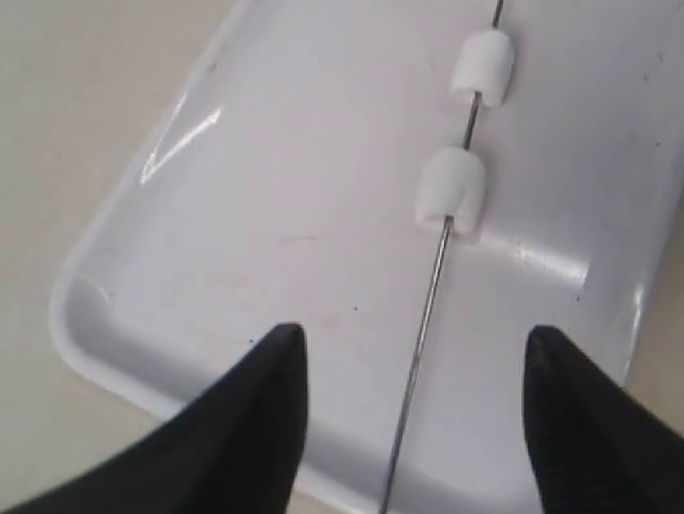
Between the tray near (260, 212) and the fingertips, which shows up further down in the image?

The fingertips

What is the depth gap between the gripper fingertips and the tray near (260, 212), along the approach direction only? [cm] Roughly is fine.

12 cm

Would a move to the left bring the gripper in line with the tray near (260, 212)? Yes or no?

Yes

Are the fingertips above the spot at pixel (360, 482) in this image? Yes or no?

Yes

